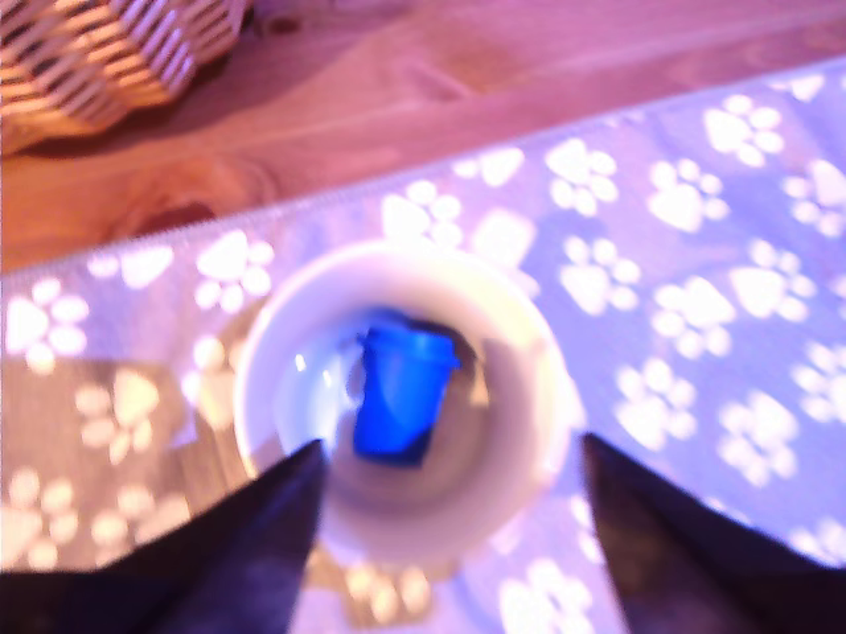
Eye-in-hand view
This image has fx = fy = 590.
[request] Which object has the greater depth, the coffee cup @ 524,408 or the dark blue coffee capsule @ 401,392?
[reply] The dark blue coffee capsule.
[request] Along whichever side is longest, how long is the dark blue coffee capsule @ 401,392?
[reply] 46 mm.
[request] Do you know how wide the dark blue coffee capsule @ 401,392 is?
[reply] 26 mm.
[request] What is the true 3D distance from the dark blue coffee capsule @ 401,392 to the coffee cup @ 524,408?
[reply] 46 mm.
